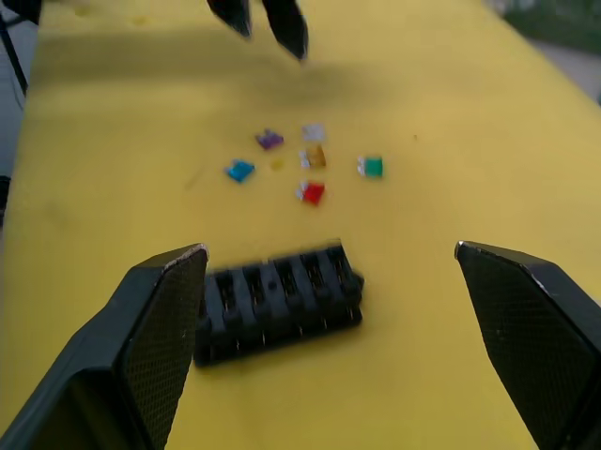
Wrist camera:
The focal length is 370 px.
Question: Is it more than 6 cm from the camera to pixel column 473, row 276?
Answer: Yes.

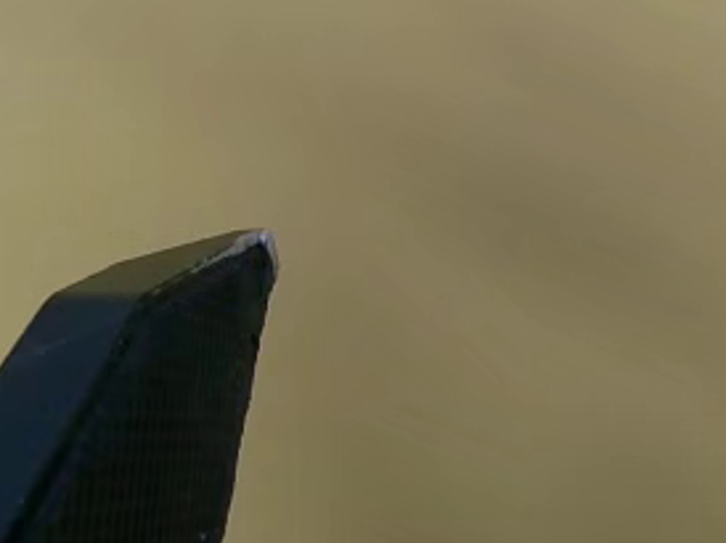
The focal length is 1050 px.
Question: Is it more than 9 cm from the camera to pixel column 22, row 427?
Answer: No.

